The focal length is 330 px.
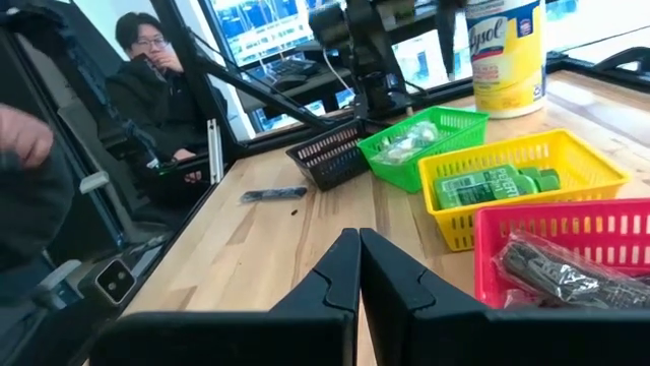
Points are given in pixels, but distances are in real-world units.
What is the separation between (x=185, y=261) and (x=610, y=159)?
54.6 centimetres

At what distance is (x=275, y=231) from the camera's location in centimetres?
45.8

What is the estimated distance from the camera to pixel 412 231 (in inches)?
14.57

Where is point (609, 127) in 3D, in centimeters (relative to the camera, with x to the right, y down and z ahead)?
(36.4, -7.4, 42.9)

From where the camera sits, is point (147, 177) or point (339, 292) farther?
point (147, 177)

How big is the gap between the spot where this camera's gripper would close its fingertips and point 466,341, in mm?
70

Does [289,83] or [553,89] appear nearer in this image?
[553,89]

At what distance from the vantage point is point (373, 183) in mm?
490

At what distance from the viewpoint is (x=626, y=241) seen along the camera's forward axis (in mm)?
237

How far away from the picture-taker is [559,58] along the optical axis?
664mm

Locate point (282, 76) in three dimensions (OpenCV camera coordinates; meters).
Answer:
(-0.167, -0.365, 1.126)

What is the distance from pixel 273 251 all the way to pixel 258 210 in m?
0.129

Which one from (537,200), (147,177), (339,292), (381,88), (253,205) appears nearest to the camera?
(339,292)

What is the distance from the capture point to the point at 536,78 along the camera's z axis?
51.2 centimetres

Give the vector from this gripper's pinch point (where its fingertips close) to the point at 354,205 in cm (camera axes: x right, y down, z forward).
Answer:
(2.1, 1.1, 34.5)

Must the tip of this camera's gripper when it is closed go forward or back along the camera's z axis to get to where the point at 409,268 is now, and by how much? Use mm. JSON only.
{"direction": "back", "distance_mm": 35}

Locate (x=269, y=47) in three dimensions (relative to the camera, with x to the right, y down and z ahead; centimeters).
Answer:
(-61.8, -135.5, 327.3)

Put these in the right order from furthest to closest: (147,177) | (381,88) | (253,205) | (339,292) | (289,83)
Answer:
1. (289,83)
2. (147,177)
3. (381,88)
4. (253,205)
5. (339,292)

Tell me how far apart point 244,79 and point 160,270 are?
1.450 feet

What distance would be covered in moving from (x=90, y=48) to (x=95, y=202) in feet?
3.861

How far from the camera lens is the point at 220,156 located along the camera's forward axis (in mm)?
741

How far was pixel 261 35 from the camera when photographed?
3.232m

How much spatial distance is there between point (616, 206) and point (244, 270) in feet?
1.188

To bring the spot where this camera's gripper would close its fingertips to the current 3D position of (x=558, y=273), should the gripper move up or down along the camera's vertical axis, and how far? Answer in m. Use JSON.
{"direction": "down", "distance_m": 0.043}

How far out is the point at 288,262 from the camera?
38.9 cm

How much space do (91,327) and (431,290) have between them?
465 mm
